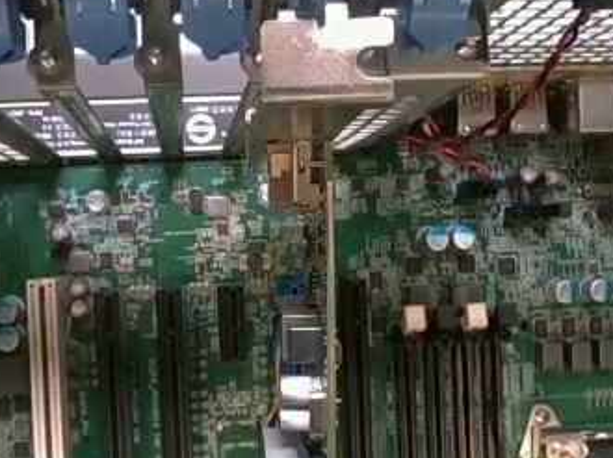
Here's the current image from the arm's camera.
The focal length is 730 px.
I need to know which of point x=19, y=134 and point x=370, y=52 is farther from the camera.
a) point x=19, y=134 b) point x=370, y=52
a
I need to know which of point x=60, y=65 and point x=182, y=321 is farther from the camera.
a) point x=60, y=65 b) point x=182, y=321
b
I need to know which of point x=446, y=141 and point x=489, y=4 is farther from the camera.
a) point x=446, y=141 b) point x=489, y=4
a
Find the real distance, not the image one, between point x=19, y=134 and point x=60, y=65.
a) 3.5 inches b) 2.2 inches
b
Please give distance of point x=446, y=141 from point x=370, y=52.
a) 4.7 inches b) 1.4 inches c) 8.6 inches d) 2.5 inches
a
Compute the depth of point x=166, y=219 in camera coordinates.
a) 4.8 inches b) 9.8 inches
b
What distance is there between point x=489, y=4 and point x=182, y=321?
a) 3.0 inches b) 20.4 inches c) 5.6 inches d) 10.7 inches
c
